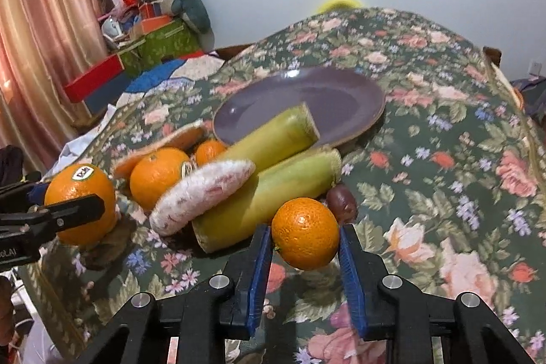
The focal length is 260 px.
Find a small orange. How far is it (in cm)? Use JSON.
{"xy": [304, 228], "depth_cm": 10.7}
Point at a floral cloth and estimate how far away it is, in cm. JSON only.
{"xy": [462, 193], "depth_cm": 18.4}
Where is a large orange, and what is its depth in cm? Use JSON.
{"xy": [162, 168], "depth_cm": 19.3}
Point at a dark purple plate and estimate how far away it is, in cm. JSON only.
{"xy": [346, 103], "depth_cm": 29.3}
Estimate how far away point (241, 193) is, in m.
0.17
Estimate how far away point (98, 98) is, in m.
0.85
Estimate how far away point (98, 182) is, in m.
0.15
